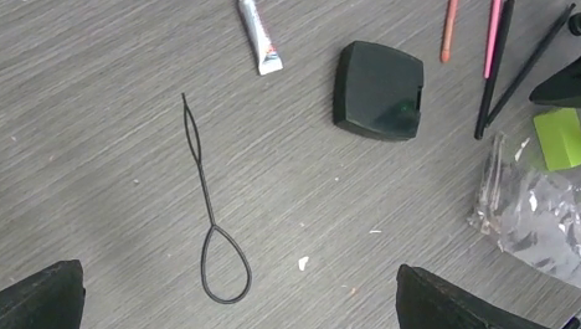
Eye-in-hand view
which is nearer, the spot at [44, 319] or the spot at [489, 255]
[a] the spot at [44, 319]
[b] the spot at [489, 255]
[a] the spot at [44, 319]
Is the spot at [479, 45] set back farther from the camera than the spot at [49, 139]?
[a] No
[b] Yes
[b] Yes
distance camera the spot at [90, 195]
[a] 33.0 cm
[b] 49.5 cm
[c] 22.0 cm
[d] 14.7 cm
[a] 33.0 cm
